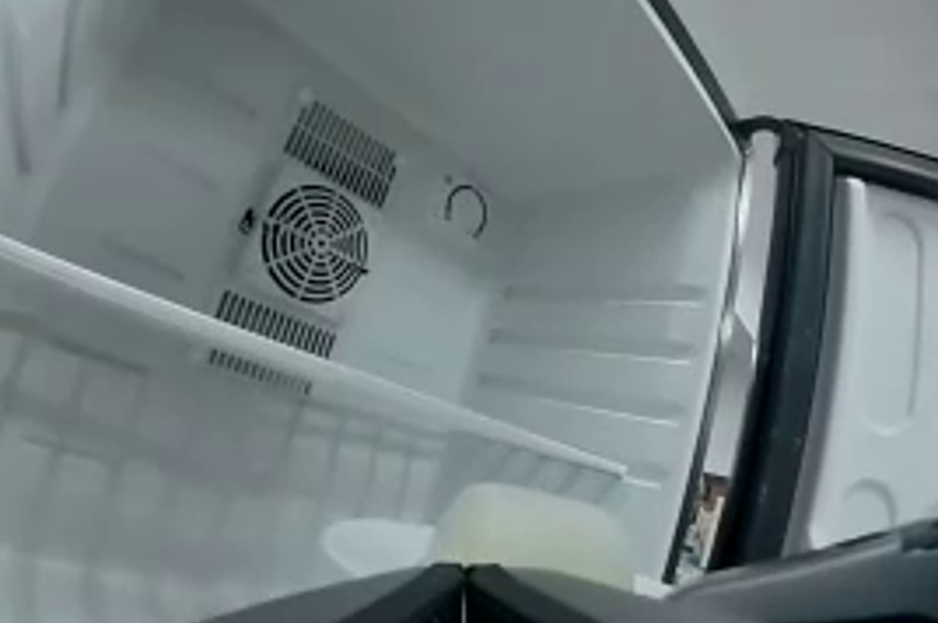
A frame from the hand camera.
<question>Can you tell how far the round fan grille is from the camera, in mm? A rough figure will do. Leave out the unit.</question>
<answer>356</answer>
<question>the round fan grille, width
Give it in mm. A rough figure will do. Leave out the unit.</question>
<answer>76</answer>
